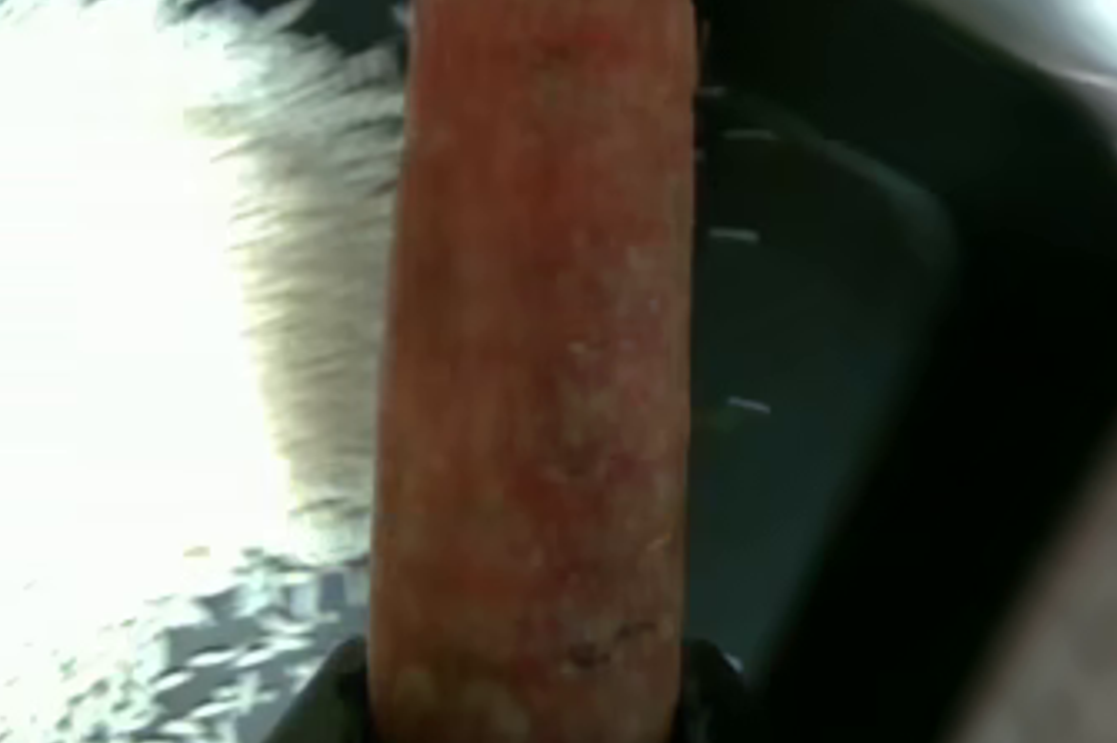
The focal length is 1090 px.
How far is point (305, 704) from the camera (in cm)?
7.9
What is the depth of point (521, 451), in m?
0.072
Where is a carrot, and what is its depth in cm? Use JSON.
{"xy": [538, 344], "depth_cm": 7.2}
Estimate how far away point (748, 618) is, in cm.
17.9
